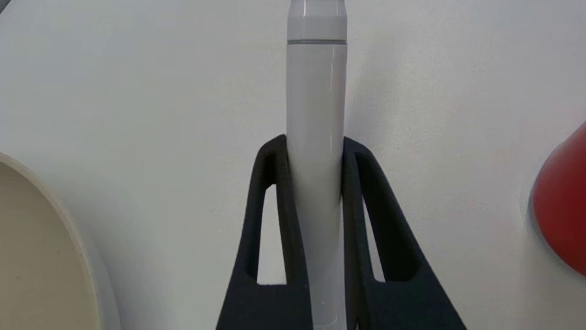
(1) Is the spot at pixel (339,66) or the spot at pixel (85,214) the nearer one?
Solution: spot at pixel (339,66)
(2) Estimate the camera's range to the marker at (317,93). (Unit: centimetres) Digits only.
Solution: 11.1
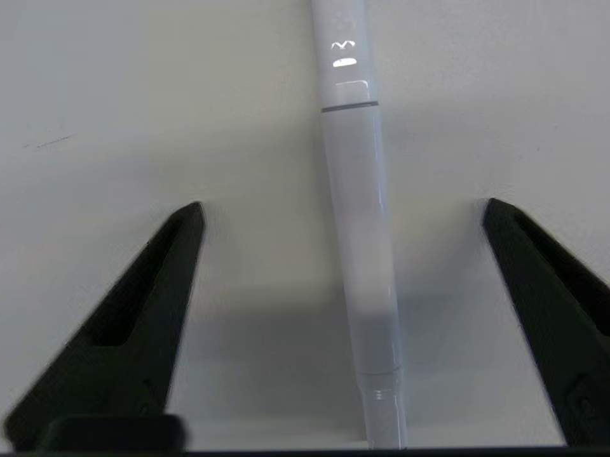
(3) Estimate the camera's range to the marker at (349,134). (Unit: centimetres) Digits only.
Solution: 11.9
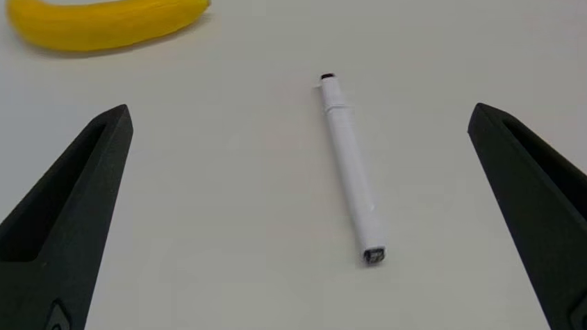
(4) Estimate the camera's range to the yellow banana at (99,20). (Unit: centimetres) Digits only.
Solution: 36.9
